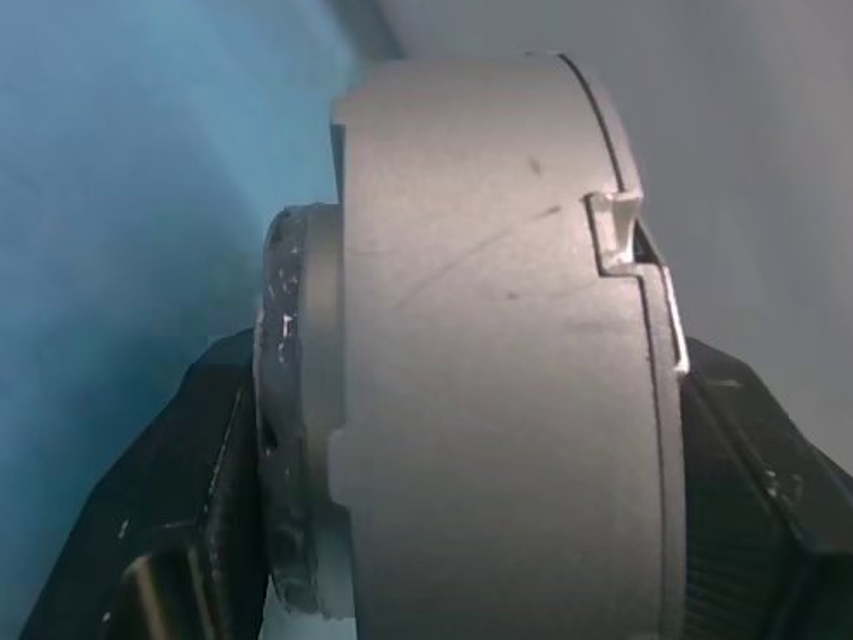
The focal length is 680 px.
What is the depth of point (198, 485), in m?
0.066
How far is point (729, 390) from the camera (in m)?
0.075
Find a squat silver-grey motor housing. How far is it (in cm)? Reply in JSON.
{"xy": [471, 348], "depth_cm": 6.3}
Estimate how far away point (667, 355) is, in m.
0.065
